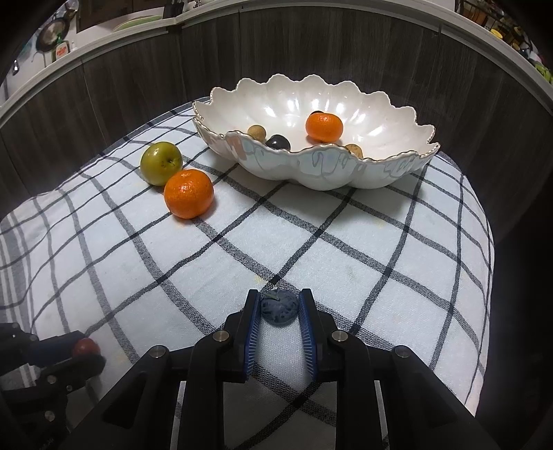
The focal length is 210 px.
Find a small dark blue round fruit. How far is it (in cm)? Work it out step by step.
Position in the image: (279, 307)
Endpoints: (279, 288), (279, 327)
Span in the image = 327 − 288 = 39 px
Physical span ≈ 2.3 cm
Distance = focal length × physical span / span in the image = 210 × 2.3 / 39 = 12.4 cm
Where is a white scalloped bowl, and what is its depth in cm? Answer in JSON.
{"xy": [321, 166], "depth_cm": 13.5}
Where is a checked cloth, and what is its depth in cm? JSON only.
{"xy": [346, 249], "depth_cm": 15.6}
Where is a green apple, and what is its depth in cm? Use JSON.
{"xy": [161, 163], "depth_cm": 18.0}
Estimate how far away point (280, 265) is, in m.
0.15
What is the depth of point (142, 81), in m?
0.56
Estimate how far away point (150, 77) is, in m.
0.58
